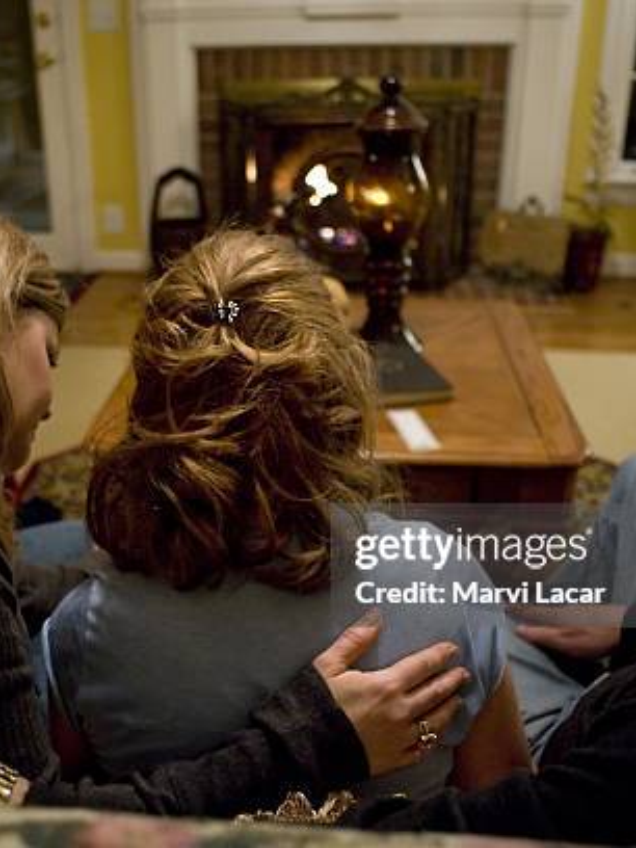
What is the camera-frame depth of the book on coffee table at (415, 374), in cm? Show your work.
Edges: (376, 385), (452, 385)
Real span across the line of sight ≈ 14.1 cm
Apparent span = 452 − 376 = 76 px
Focal length ≈ 970 px
Distance from the camera = focal length × real span ÷ apparent span = 970 × 14.1 ÷ 76 = 180.0 cm
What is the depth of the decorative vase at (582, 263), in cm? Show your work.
Edges: (590, 224), (579, 293)
Real span across the line of sight ≈ 27.2 cm
Apparent span = √((590 − 579)² + (293 − 224)²) = 70 px
Distance from the camera = focal length × real span ÷ apparent span = 970 × 27.2 ÷ 70 = 376.9 cm
